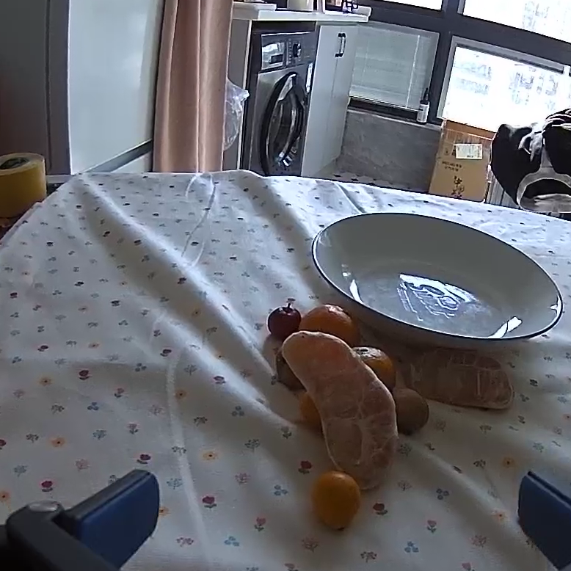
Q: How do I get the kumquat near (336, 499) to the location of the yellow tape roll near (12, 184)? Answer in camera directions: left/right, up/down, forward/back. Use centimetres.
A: 34.2 cm to the left, 24.4 cm up and 22.1 cm forward
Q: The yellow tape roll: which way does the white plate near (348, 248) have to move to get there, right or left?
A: left
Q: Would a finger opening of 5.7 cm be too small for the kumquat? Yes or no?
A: no
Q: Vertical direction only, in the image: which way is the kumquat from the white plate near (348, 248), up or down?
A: down
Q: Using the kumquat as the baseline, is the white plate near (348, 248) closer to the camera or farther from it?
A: farther
